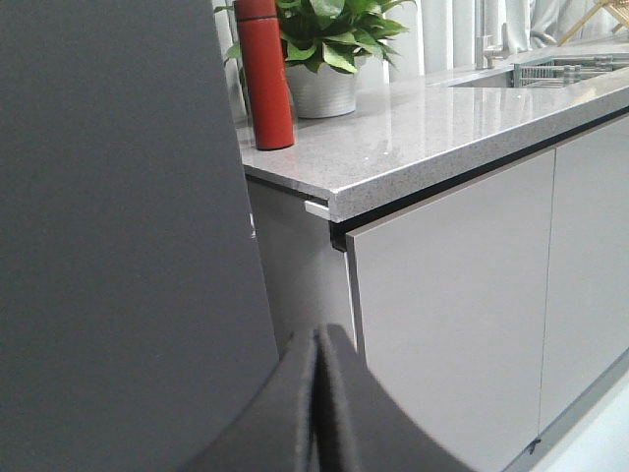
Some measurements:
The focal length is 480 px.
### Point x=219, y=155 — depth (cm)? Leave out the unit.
45.9

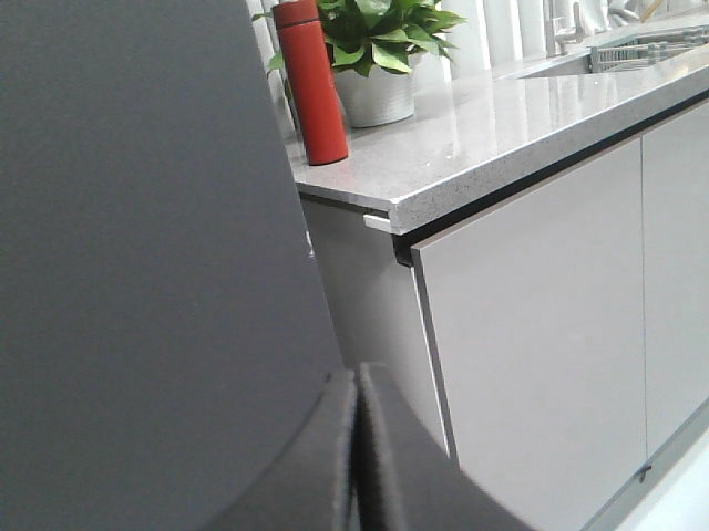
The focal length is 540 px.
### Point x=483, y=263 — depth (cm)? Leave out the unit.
74.4

